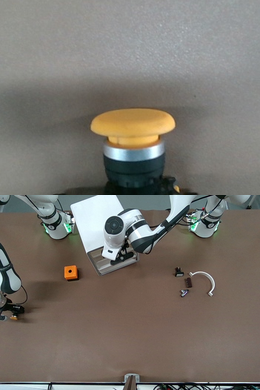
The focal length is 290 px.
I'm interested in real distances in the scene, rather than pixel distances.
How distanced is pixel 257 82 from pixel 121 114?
2.83 inches

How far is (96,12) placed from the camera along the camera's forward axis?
0.144m

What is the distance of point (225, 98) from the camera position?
14.6 cm

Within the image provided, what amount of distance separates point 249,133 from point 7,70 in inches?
5.09

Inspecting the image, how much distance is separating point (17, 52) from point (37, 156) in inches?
2.13

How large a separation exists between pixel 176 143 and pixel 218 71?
0.043 meters

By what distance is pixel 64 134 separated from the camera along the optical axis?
15.0 centimetres

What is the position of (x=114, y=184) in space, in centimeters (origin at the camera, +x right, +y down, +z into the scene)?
(-0.7, 4.2, 13.9)

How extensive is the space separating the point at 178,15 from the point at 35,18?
71 millimetres

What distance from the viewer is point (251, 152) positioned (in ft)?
0.487

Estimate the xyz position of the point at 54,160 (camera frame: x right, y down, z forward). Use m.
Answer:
(-0.039, 0.033, 0.151)

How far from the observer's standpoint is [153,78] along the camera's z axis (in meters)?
0.146

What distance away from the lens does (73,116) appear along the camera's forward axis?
149 millimetres

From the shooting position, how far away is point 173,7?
0.143 meters

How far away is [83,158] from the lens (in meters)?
0.151

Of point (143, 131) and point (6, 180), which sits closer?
point (143, 131)

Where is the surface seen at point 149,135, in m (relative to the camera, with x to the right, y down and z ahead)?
(0.009, 0.017, 0.132)

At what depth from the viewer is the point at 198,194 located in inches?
5.98
